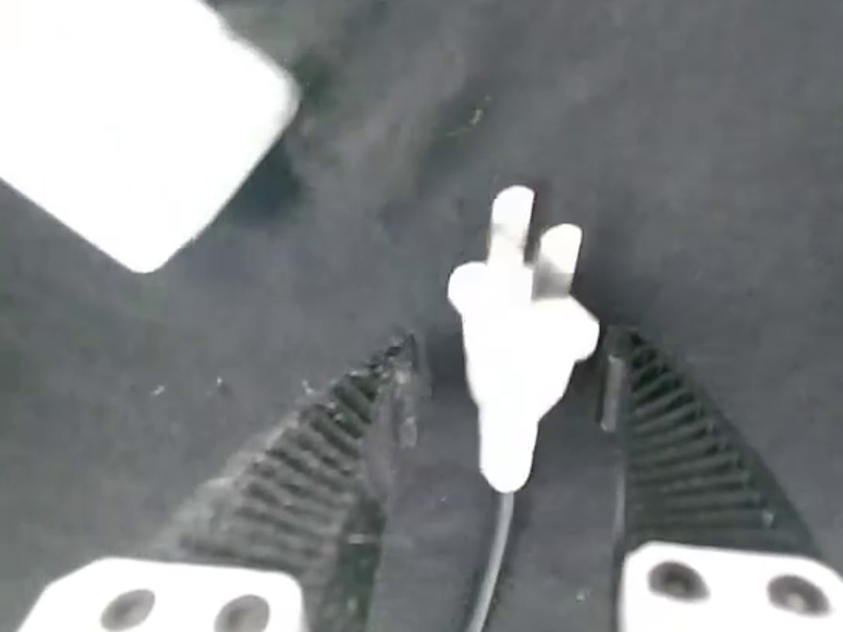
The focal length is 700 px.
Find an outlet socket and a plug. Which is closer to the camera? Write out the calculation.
Outlet socket: pixel (127, 104), depth ≈ 8.8 cm
Plug: pixel (517, 316), depth ≈ 11.1 cm
Depths: 8.8 < 11.1
Answer: outlet socket
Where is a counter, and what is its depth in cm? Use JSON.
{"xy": [766, 88], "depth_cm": 10.2}
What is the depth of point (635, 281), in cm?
11.6
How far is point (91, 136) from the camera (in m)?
0.088
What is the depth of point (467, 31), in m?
0.099
